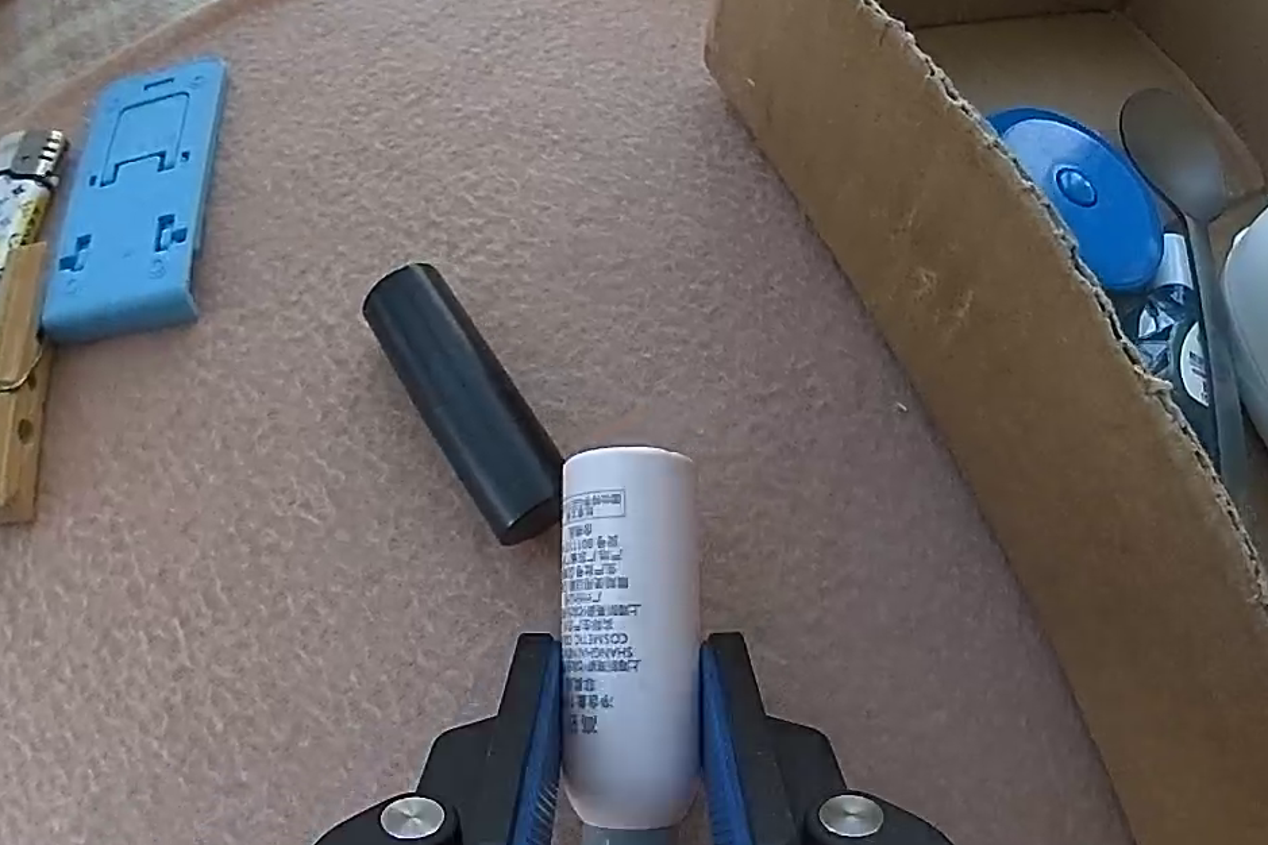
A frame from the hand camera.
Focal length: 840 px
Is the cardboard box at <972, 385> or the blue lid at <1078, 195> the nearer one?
the cardboard box

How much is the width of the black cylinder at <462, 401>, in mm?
16 millimetres

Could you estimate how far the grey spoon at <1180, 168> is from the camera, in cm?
16.6 centimetres

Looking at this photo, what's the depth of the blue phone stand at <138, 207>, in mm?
154 millimetres

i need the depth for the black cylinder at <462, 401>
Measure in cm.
13.7 centimetres

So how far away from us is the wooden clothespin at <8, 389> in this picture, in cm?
13.2 centimetres

